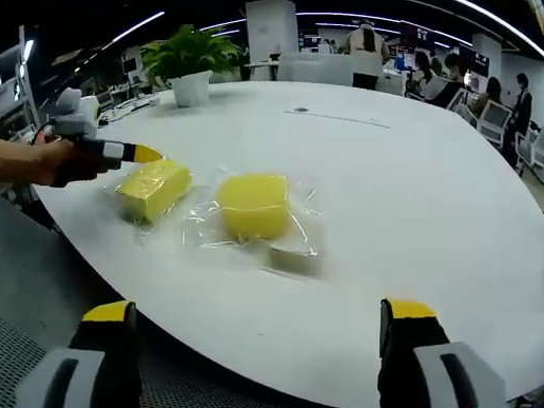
To push the potted plant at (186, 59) off the nearer of the photo's left and right edges, which side of it do I poke, right or left? Format: JSON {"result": "right"}
Compared with panning left, does panning the camera right carry more or less chance of the potted plant blocking the middle of the view? Format: JSON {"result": "less"}
In the OpenGL convention, where the camera looks down the negative z axis, which object has the more negative z value, the yellow silicone block at (251, 199) or the potted plant? Format: JSON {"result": "the potted plant"}
If two balls were rolled at equal speed straight from the camera, one to the potted plant and one to the yellow silicone block at (251, 199), which object would be hit first, the potted plant or the yellow silicone block at (251, 199)? Format: JSON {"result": "the yellow silicone block"}
